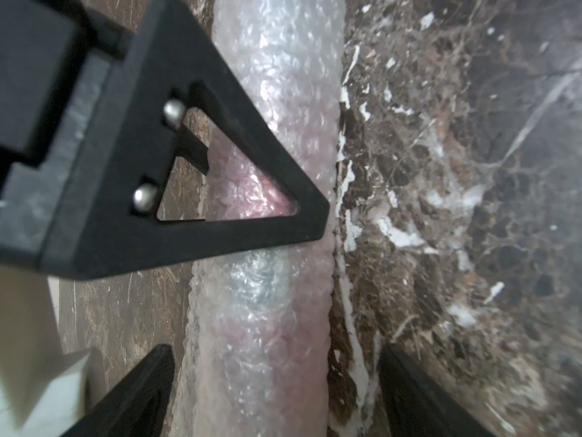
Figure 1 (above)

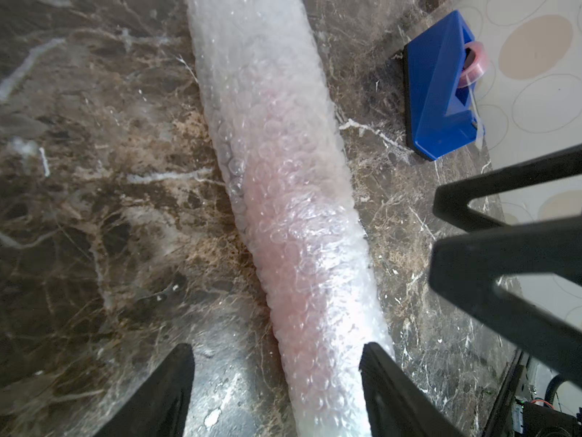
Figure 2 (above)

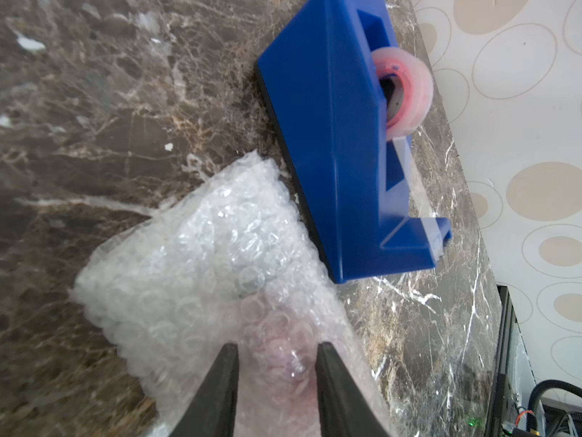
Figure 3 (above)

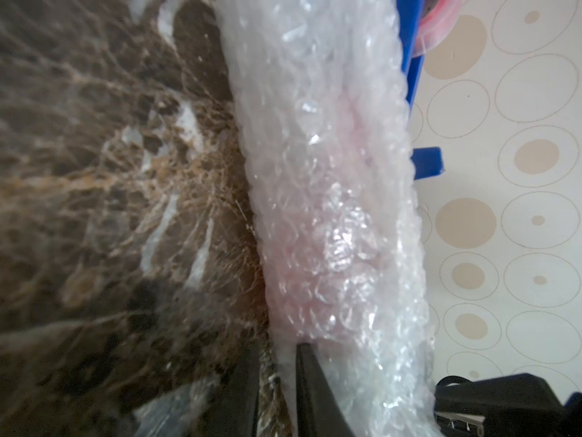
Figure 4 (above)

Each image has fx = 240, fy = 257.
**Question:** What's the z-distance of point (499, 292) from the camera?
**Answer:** 54.6 cm.

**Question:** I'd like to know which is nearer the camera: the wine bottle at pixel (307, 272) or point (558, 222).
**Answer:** The wine bottle at pixel (307, 272).

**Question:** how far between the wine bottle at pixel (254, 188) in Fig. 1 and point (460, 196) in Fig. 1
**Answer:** 8.3 cm.

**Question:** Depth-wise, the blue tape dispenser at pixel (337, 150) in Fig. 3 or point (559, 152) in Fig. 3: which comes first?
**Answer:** The blue tape dispenser at pixel (337, 150) in Fig. 3.

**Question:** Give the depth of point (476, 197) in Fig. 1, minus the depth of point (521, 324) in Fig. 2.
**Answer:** 3.4 cm.

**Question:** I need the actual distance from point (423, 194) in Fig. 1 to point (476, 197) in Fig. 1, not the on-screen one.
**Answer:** 1.8 cm.

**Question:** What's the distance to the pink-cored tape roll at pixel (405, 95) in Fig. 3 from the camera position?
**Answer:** 12.9 cm.

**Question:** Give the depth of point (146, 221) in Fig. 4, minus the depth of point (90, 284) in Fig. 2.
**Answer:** -4.0 cm.

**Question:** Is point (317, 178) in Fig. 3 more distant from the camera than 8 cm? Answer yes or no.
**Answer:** Yes.

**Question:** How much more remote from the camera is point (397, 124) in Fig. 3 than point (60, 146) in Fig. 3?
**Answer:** 4.7 cm.

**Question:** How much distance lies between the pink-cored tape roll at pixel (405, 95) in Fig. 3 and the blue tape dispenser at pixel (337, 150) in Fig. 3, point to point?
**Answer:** 4.1 cm.

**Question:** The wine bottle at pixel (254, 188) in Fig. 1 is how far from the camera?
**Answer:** 9.5 cm.

